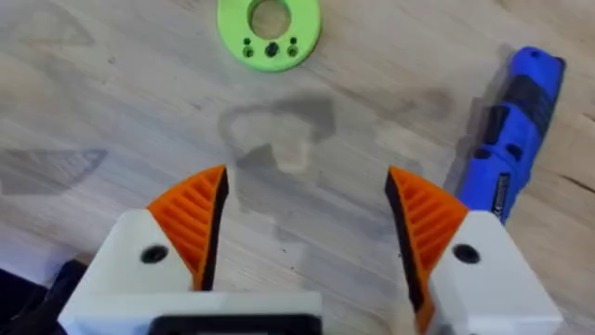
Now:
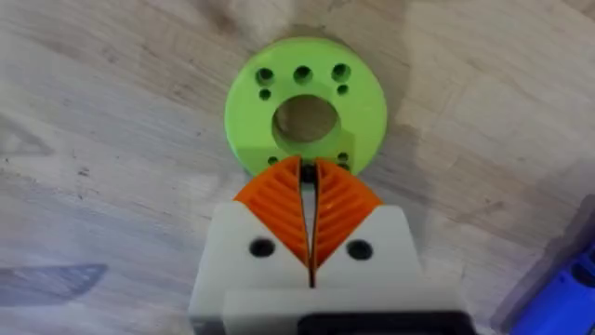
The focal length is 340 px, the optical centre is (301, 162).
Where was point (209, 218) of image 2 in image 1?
[197, 106]
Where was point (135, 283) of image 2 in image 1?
[128, 171]
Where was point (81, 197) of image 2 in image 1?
[104, 83]
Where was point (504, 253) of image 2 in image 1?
[425, 151]
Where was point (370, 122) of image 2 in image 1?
[311, 18]
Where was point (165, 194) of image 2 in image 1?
[167, 82]
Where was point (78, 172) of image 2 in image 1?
[107, 60]
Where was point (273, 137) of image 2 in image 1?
[249, 24]
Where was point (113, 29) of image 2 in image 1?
out of view
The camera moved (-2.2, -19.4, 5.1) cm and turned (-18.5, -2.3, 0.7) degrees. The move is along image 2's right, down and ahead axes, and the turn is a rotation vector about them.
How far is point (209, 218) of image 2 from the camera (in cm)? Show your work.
Same point in image 1: (197, 106)
Lens distortion: small
With the camera's turn undone = (197, 106) rotated by (18.5, 2.3, -0.7) degrees = (199, -15)
Shift in y = -15 - 218 = -233 px
Pixels from centre = -15 - 162 = -177 px
Depth = (focal length · move down - pixels from centre · move ahead) / shift = (340 · (-19.4) - (-177) · 5.1) / (-233) = (-6596 - (-902.7)) / (-233) = -5693.3 / (-233) = 24.4 cm
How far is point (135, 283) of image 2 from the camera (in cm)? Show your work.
Same point in image 1: (128, 171)
Lens distortion: small
With the camera's turn undone = (128, 171) rotated by (18.5, 2.3, -0.7) degrees = (137, 61)
Shift in y = 61 - 283 = -222 px
Pixels from centre = 61 - 162 = -101 px
Depth = (focal length · move down - pixels from centre · move ahead) / shift = (340 · (-19.4) - (-101) · 5.1) / (-222) = (-6596 - (-515.1)) / (-222) = -6080.9 / (-222) = 27.4 cm
